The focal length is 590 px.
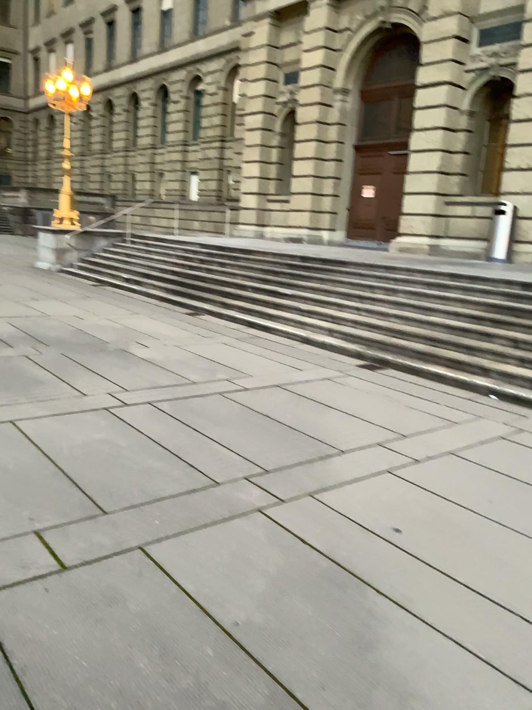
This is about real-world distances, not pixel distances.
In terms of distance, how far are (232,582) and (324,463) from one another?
164 cm

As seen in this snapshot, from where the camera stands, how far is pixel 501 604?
2691mm

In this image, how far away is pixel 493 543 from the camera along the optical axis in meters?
3.25

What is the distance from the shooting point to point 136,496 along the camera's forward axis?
3.42 metres

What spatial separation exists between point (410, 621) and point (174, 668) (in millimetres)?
1018

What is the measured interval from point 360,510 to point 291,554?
2.34ft

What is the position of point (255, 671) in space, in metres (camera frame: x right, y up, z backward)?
(-0.04, -1.17, -2.13)

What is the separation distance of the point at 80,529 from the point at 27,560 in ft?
1.11

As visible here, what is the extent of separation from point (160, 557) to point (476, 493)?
218cm

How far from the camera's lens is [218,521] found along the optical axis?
127 inches

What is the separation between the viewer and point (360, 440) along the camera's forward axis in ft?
15.5

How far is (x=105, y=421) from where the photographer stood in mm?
4613

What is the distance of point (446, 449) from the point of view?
469 cm

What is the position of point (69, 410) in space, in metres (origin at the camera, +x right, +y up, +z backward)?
(-1.58, -0.51, -4.75)

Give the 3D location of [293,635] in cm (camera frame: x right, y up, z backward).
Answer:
(11, -115, -235)

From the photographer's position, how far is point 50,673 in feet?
6.65

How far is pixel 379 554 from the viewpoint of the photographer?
302cm
